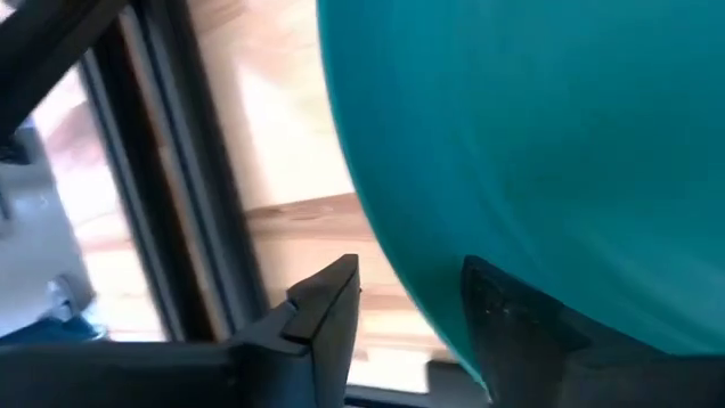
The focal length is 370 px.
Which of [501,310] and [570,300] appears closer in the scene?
[501,310]

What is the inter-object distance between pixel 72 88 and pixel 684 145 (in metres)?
0.319

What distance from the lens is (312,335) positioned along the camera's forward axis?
0.060 metres

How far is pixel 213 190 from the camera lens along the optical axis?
0.585 ft

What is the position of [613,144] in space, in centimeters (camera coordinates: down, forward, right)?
(-1.7, 10.2, 7.0)

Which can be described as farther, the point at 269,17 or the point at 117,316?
the point at 117,316

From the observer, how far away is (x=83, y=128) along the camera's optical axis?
0.803ft

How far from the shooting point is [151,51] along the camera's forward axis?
17.5 cm

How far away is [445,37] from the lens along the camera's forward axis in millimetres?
111

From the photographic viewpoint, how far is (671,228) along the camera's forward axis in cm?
10.0

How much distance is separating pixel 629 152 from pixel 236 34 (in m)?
0.163

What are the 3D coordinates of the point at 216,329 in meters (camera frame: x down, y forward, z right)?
(0.072, 0.210, -0.084)

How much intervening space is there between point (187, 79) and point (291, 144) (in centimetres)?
6.1

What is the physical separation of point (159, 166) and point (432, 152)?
16.7cm

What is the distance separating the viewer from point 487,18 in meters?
0.110

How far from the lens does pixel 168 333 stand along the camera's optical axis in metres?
0.209

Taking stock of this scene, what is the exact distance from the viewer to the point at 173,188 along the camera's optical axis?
0.211m

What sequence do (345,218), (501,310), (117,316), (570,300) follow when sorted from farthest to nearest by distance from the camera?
(117,316) → (345,218) → (570,300) → (501,310)

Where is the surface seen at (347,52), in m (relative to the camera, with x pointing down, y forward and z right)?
(-0.040, 0.097, -0.004)

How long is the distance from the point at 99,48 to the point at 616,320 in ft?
0.838

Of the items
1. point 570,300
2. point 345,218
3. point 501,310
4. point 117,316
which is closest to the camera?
point 501,310

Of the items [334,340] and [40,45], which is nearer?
[334,340]

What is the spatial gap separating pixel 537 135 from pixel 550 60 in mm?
21
